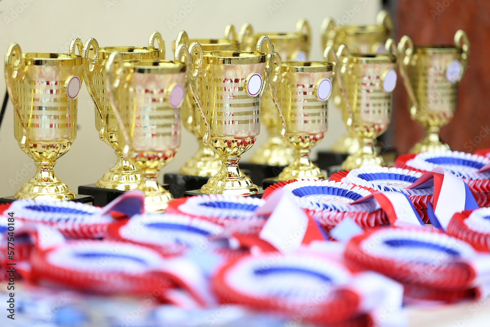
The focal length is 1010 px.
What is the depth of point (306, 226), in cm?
87.1
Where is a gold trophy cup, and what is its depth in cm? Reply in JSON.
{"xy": [44, 113], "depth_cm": 99.9}
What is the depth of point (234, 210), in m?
0.916
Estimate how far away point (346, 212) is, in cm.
92.1
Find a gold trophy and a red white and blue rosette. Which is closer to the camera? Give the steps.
Gold trophy: at (148, 117), depth ≈ 93.8 cm
Red white and blue rosette: at (288, 285), depth ≈ 75.3 cm
Compare the depths: 75.3 < 93.8
Closer to the camera: red white and blue rosette
